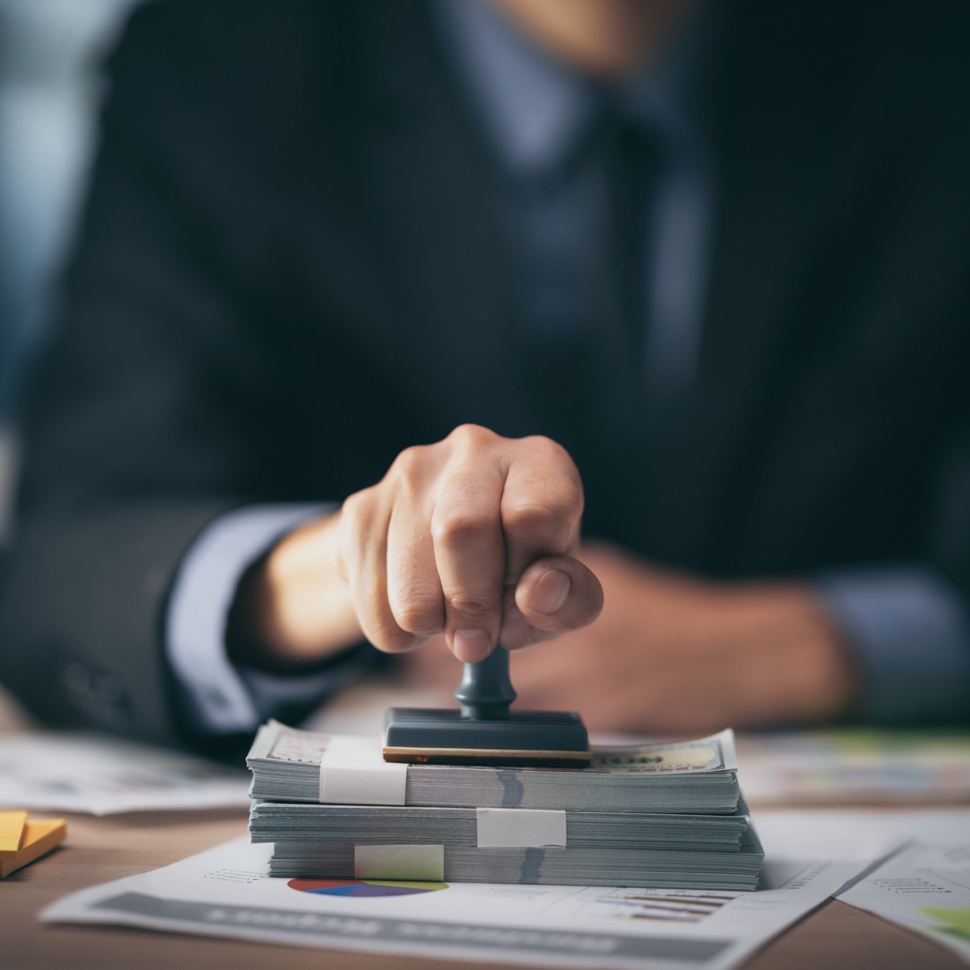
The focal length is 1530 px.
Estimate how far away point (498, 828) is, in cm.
47.9
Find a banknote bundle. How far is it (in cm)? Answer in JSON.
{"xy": [503, 818], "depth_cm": 47.9}
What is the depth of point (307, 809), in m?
0.477
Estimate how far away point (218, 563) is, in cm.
64.3
